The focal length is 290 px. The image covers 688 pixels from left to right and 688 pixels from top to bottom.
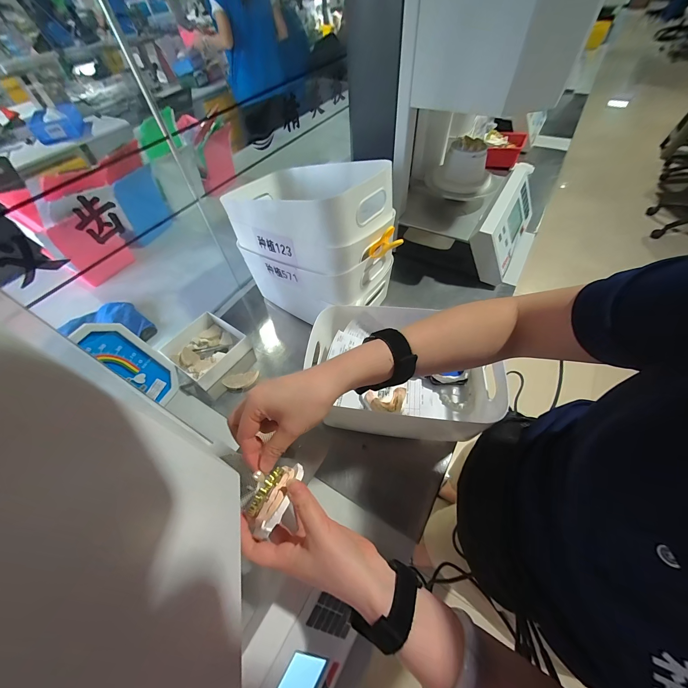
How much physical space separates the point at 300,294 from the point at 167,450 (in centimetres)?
48.7

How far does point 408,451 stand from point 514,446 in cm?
16.5

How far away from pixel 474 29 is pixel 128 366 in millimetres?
800

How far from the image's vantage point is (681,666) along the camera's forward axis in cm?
16.0

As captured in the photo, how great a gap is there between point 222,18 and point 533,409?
2490 mm

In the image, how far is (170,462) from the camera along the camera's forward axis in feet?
0.35

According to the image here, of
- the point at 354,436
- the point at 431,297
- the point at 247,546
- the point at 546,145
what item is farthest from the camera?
the point at 546,145

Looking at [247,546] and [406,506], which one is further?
[406,506]

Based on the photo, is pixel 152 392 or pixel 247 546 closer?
pixel 247 546

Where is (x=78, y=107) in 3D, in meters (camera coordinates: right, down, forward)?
(-1.677, -1.492, 1.835)

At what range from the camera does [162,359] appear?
55.6 centimetres

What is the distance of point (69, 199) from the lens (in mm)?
616

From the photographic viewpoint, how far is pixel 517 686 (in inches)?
8.67

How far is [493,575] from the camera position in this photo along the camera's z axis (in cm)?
36.5

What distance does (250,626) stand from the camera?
0.30 meters

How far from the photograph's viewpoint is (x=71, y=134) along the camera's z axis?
1534 mm

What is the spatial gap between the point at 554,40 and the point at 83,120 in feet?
8.16

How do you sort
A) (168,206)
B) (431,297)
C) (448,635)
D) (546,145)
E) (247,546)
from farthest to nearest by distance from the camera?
(546,145) > (168,206) > (431,297) > (247,546) > (448,635)

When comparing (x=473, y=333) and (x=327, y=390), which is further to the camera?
(x=473, y=333)

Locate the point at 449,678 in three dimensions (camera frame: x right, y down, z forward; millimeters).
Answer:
(80, 254, 221)

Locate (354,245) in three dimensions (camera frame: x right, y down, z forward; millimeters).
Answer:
(18, -160, 470)

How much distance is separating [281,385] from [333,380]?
4.7 centimetres

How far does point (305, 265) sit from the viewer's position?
508 mm
